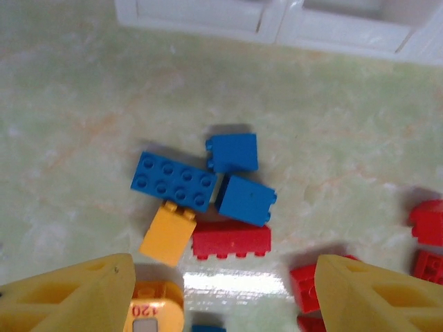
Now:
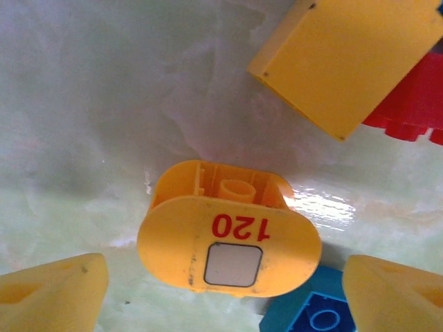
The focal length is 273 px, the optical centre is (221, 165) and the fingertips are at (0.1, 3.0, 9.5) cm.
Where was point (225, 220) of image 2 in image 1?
[137, 308]
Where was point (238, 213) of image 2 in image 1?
[142, 304]
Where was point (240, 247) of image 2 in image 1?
[146, 320]
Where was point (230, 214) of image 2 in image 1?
[138, 305]
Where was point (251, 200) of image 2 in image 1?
[152, 296]
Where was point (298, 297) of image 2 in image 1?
out of view
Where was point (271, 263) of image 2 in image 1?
[162, 326]
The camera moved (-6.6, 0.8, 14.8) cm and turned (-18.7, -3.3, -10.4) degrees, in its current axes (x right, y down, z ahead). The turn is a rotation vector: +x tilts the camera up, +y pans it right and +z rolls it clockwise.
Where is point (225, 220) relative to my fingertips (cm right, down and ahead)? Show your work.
In image 1: (137, 308)
Lens distortion: small
Without the rotation = (137, 308) rotated by (18.7, 3.3, 10.4) degrees = (147, 193)
Shift in x = 147 - 225 = -78 px
Pixels from centre = 147 - 221 = -74 px
Depth = (focal length · move right - pixels from centre · move ahead) / shift = (273 · (-6.6) - (-74) · 14.8) / (-78) = (-1801.8 - (-1095.2)) / (-78) = -706.6 / (-78) = 9.1 cm
Right of the camera = (x - centre x) · depth / focal length = (225 - 221) · 9.1 / 273 = 0.1 cm
Down from the camera = (y - centre y) · depth / focal length = (220 - 165) · 9.1 / 273 = 1.8 cm
From the fingertips = (right, down, depth) - fingertips = (0.1, 1.8, 9.1) - (0.1, 3.0, 9.5) = (0.0, -1.2, -0.4) cm
Would the fingertips close on that exact spot? maybe
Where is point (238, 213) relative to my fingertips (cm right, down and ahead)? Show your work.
In image 1: (142, 304)
Lens distortion: small
Without the rotation = (142, 304) rotated by (18.7, 3.3, 10.4) degrees = (152, 191)
Shift in x = 152 - 238 = -86 px
Pixels from centre = 152 - 221 = -69 px
Depth = (focal length · move right - pixels from centre · move ahead) / shift = (273 · (-6.6) - (-69) · 14.8) / (-86) = (-1801.8 - (-1021.2)) / (-86) = -780.6 / (-86) = 9.1 cm
Right of the camera = (x - centre x) · depth / focal length = (238 - 221) · 9.1 / 273 = 0.6 cm
Down from the camera = (y - centre y) · depth / focal length = (213 - 165) · 9.1 / 273 = 1.6 cm
From the fingertips = (right, down, depth) - fingertips = (0.6, 1.6, 9.1) - (0.1, 3.0, 9.5) = (0.5, -1.4, -0.4) cm
Would the fingertips close on that exact spot? maybe
